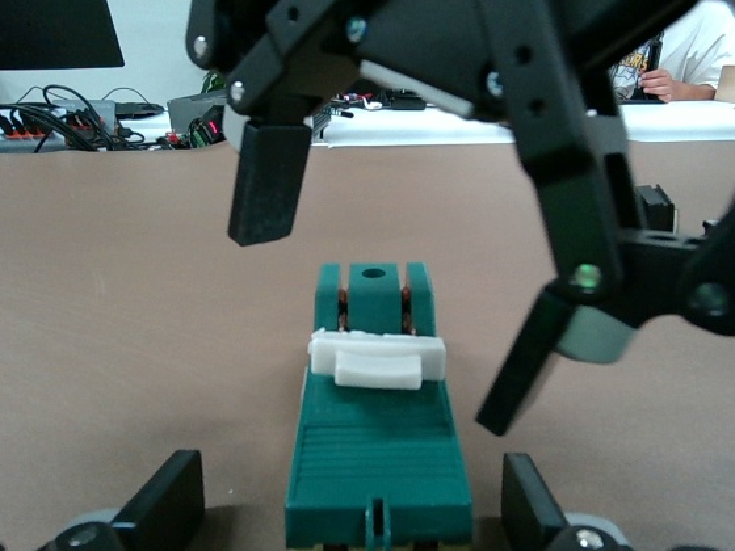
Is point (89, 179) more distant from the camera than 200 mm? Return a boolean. true
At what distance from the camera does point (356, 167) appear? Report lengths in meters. roughly 0.579 m
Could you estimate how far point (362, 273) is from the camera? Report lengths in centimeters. roughly 19.0 cm
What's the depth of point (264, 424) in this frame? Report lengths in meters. roughly 0.186 m
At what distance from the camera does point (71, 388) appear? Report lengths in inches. roughly 8.2 in
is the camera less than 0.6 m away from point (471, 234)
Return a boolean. true
